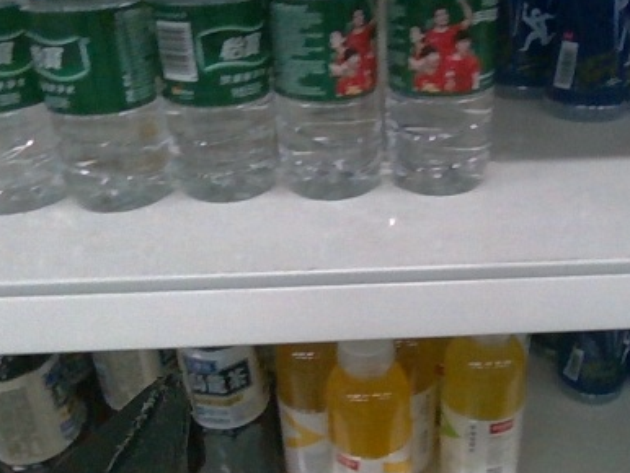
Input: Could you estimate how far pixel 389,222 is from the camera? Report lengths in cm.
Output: 37.2 centimetres
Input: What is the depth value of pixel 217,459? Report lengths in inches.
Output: 21.0 inches
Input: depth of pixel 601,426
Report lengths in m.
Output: 0.606 metres
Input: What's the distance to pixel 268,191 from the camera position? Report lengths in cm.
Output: 41.6 centimetres
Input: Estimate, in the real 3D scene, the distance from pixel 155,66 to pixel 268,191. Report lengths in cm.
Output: 9.6 centimetres
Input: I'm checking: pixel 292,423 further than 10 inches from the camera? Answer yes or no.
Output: yes
